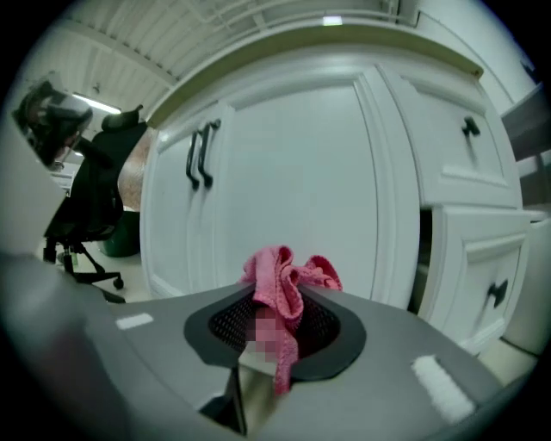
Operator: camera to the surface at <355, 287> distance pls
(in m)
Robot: roughly 0.118 m
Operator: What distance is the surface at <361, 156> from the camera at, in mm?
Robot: roughly 122 mm
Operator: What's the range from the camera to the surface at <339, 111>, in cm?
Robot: roughly 12.8 cm
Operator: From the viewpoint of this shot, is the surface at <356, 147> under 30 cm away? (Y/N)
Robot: Y
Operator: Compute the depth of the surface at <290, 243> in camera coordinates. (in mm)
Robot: roughly 146 mm
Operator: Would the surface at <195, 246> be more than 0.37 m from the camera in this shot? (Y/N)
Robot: N
